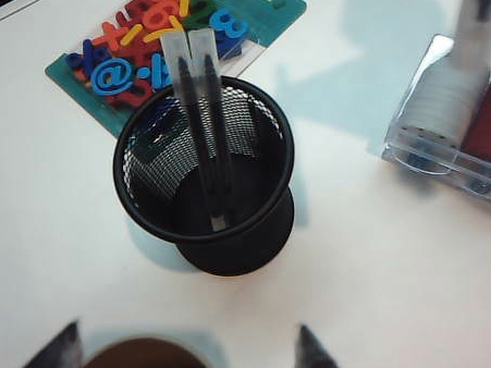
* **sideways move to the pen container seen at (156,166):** left by 0.039 m
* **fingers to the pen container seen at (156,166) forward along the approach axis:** 0.186 m
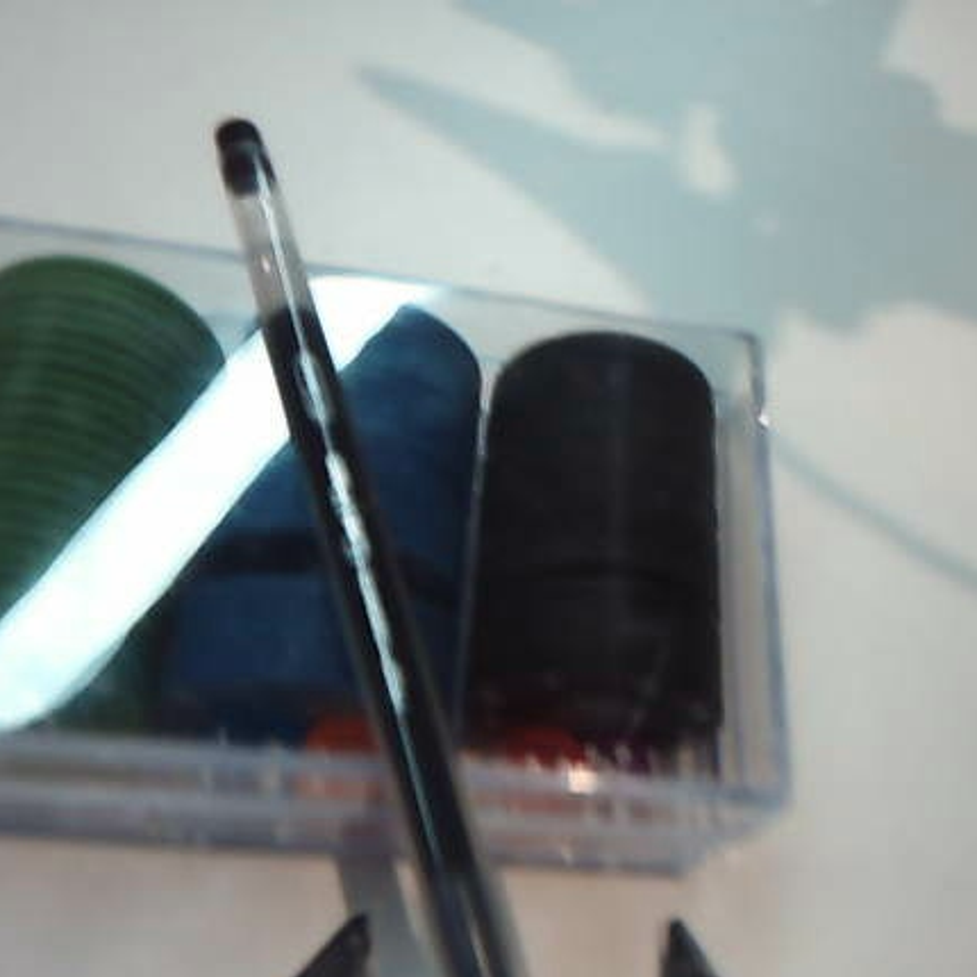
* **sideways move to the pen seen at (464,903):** left by 0.007 m
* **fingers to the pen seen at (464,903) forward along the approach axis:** 0.013 m
